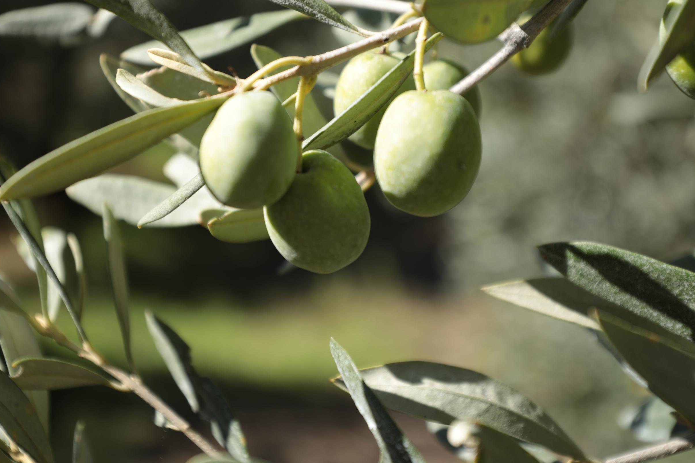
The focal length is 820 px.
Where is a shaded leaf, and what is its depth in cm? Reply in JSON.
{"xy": [464, 401], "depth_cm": 16.6}
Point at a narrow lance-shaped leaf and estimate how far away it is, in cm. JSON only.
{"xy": [682, 310], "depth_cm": 15.0}
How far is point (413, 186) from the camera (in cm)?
13.8
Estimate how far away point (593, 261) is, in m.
0.15
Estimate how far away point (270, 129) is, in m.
0.12
